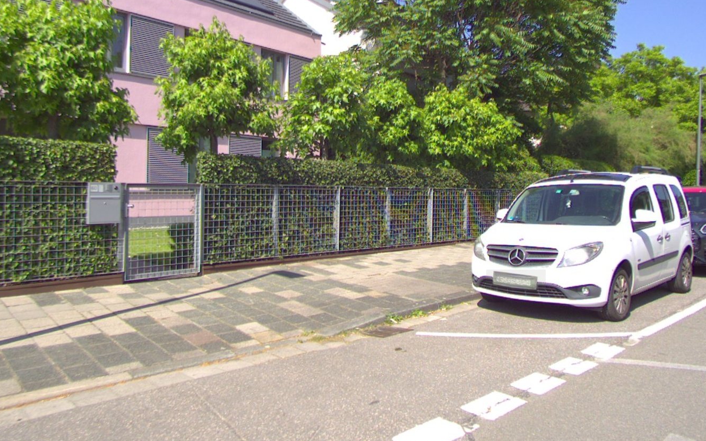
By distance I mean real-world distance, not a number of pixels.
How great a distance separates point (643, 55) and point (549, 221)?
28.7 m

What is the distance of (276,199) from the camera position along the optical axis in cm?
907

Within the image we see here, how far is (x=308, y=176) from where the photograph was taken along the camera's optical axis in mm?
9566

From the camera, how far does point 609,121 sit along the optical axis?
21391mm

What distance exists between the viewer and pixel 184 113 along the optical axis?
8.00 meters

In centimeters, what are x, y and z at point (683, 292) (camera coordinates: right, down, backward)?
(486, 101, -834)

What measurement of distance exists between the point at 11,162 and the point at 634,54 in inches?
1282

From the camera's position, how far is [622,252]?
642cm

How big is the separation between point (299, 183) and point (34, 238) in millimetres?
4466

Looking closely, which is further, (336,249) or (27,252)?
(336,249)

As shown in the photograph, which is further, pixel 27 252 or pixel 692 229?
pixel 692 229

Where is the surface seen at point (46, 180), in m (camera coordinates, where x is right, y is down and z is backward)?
(-3.92, -0.48, -6.41)

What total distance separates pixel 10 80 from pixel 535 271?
6.90 m

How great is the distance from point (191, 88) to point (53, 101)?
2096mm

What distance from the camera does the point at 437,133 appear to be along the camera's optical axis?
12.8 m

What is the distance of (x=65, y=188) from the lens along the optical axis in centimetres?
658

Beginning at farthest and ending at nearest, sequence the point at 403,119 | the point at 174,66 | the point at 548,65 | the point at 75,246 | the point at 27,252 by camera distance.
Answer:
the point at 548,65 → the point at 403,119 → the point at 174,66 → the point at 75,246 → the point at 27,252

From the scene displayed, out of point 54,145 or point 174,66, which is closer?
point 54,145

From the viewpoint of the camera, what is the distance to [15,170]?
617cm

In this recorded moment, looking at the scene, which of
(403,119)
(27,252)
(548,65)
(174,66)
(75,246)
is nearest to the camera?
(27,252)

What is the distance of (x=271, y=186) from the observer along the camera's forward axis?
29.4ft

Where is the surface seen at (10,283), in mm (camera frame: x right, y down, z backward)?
(-4198, 752, -6174)

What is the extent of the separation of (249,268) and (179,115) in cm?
259
